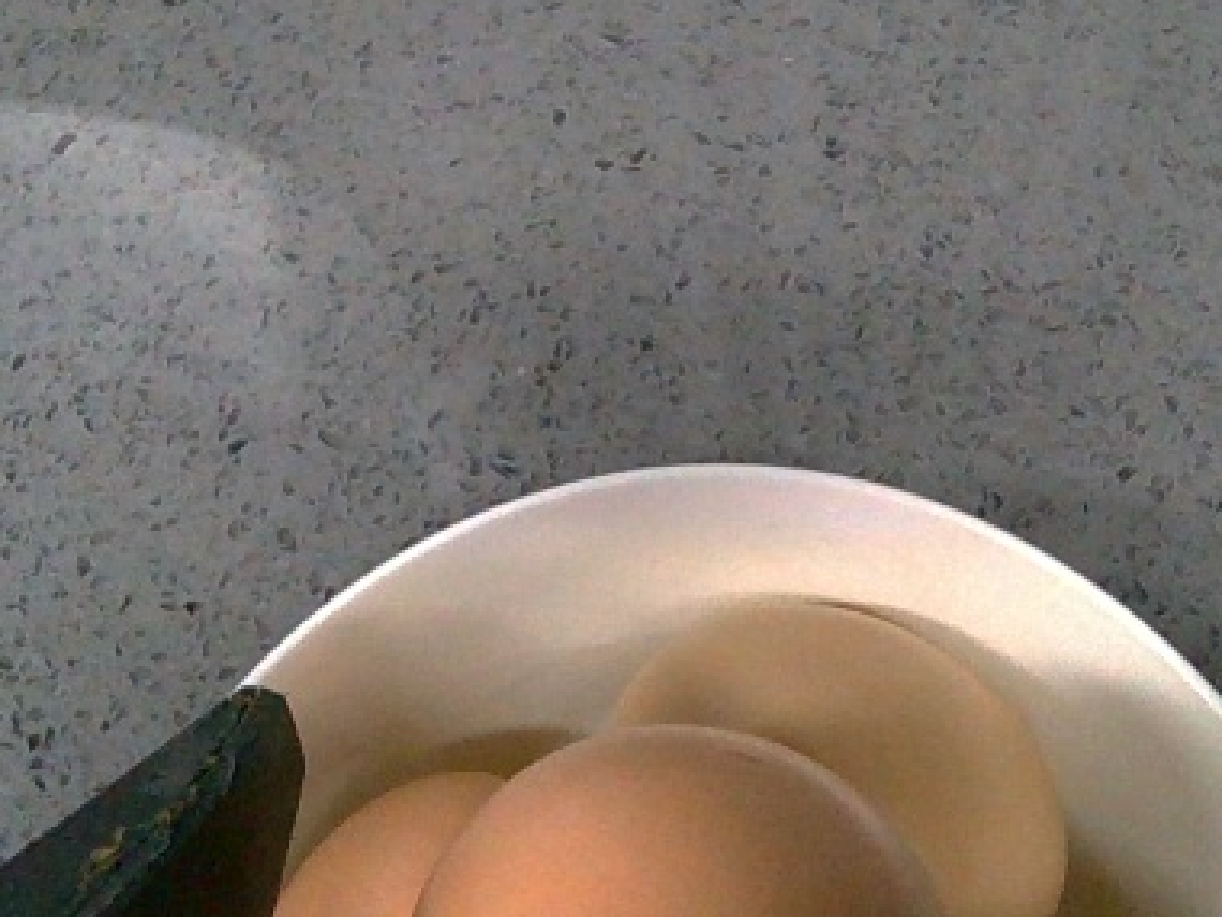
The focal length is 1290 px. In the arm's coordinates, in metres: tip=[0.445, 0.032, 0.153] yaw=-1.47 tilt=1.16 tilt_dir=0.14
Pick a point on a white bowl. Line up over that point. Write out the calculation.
White bowl: pixel (728, 500)
Going straight down, the gripper lands at: (797, 730)
Error right in the picture ≈ -0.007 m
Error up in the picture ≈ 0.035 m
Picture right, in the arm's axes = (cos(yaw), sin(yaw)) = (cos(-1.47), sin(-1.47)) = (0.101, -0.995)
Picture up, in the arm's axes = (-sin(yaw), cos(yaw)) = (0.995, 0.101)
Move = error right × picture right + error up × picture up = -0.007 × (0.101, -0.995) + 0.035 × (0.995, 0.101) = (0.034, 0.011) m
Goal = tip + move = (0.445, 0.032) + (0.034, 0.011) = (0.479, 0.043) m
Distance to move = √(0.034² + 0.011²) = 0.036 m
Lined up to begin with (within 0.02 m)? 0.036 ≥ 0.02, so no
